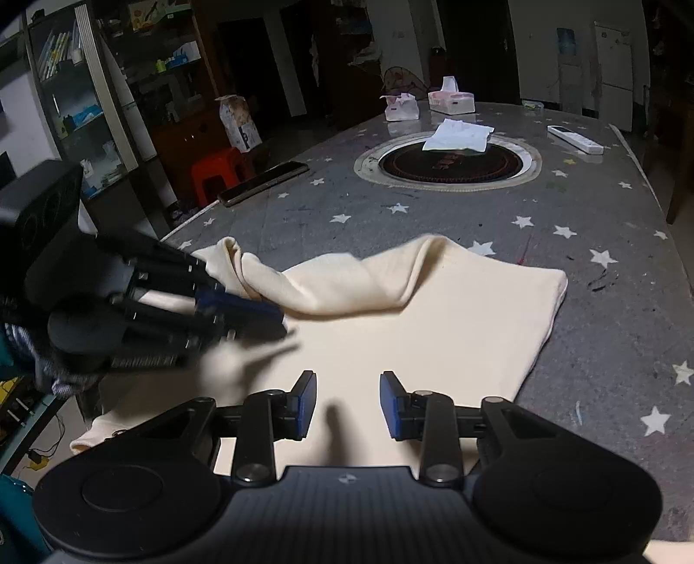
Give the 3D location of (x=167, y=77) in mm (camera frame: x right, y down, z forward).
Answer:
(-1318, -1642, 1676)

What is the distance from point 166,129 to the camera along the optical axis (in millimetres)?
1681

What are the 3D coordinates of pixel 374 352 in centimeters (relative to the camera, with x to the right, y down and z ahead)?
(1.8, 3.4, 20.7)

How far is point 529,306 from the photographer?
196mm

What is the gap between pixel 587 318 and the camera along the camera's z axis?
19.0cm

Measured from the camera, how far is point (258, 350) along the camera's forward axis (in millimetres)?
231

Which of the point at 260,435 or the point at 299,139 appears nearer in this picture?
the point at 260,435

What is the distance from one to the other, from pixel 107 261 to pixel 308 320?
0.502 feet

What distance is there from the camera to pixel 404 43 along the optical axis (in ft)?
10.115

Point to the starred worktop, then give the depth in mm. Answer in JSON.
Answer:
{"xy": [586, 226], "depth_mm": 268}

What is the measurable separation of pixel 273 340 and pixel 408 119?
719 millimetres

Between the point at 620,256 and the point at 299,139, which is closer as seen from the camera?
the point at 620,256

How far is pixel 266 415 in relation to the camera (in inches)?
3.28

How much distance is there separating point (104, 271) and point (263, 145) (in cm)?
240.3

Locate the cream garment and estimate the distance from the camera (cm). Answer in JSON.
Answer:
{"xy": [434, 330], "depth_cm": 20.8}

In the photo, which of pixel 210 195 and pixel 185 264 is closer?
pixel 185 264

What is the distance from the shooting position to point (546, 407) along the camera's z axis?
6.11 inches

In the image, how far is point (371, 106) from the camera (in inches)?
141.00

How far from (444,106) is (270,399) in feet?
2.836
